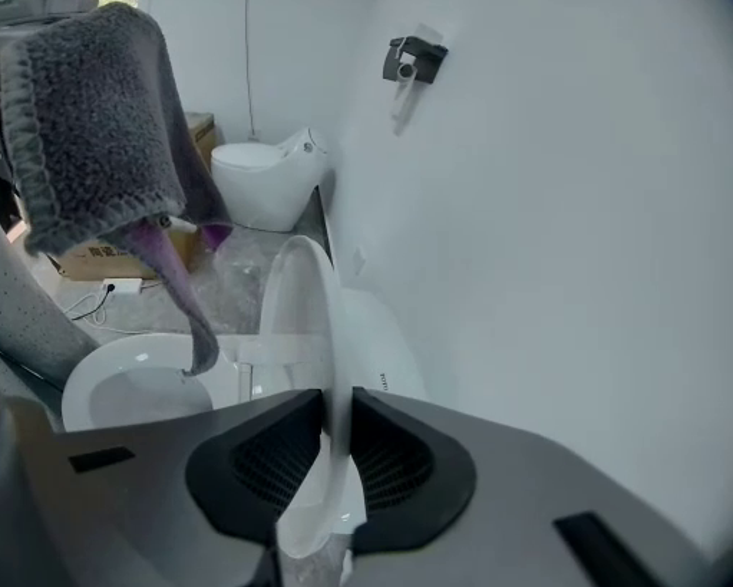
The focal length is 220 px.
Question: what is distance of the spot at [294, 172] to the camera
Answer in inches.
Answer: 37.5

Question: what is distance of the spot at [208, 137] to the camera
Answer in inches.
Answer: 37.8

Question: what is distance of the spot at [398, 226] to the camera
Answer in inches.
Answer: 24.4

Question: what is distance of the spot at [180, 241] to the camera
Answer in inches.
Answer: 31.2

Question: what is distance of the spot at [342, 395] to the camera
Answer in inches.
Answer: 3.9

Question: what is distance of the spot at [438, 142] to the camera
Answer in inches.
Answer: 17.7

